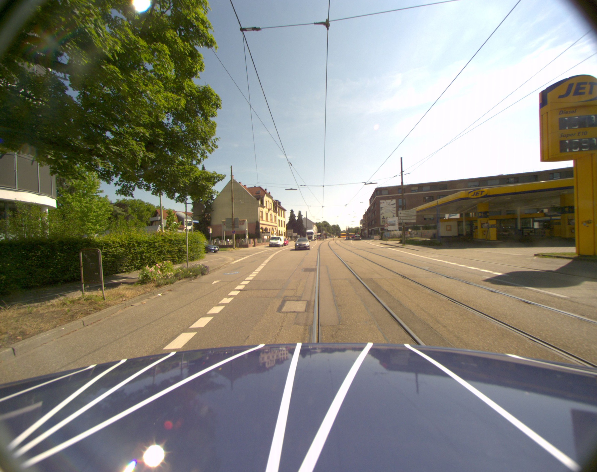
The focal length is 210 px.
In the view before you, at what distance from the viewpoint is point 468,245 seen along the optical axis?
20.7m

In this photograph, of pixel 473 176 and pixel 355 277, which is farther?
pixel 473 176

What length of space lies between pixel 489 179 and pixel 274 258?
7575 cm

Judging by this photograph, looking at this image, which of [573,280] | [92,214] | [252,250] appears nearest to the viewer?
[573,280]

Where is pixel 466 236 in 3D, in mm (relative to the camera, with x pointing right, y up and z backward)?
(28703, 369, -36009)

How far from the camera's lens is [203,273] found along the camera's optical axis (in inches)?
371

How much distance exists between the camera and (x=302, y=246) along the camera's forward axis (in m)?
23.9

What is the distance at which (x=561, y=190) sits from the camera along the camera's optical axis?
19.7 m

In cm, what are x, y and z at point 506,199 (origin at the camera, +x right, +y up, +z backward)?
(2399, 446, -2434)

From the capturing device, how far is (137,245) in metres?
10.2

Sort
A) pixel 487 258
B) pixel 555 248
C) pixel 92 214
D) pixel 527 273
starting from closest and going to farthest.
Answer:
pixel 527 273, pixel 487 258, pixel 555 248, pixel 92 214

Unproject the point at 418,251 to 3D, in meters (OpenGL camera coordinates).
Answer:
(10.34, -1.17, -18.26)

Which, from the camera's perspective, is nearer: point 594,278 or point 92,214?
point 594,278

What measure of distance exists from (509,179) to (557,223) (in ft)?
164

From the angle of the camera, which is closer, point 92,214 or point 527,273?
point 527,273

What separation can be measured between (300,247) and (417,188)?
59627mm

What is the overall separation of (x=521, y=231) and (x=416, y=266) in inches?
1438

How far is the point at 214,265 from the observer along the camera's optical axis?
13095 millimetres

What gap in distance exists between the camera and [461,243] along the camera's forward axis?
77.4ft

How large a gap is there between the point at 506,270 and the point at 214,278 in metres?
12.3

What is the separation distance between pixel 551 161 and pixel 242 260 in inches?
708

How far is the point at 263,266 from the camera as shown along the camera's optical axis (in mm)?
12314

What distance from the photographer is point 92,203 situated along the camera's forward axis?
57.6 feet
